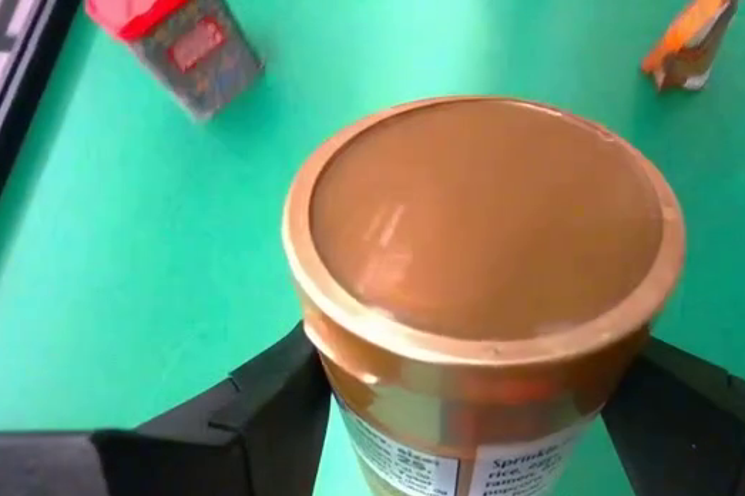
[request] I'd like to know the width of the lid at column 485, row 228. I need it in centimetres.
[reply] 6.0 cm.
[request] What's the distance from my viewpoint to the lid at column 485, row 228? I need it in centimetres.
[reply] 7.1 cm.
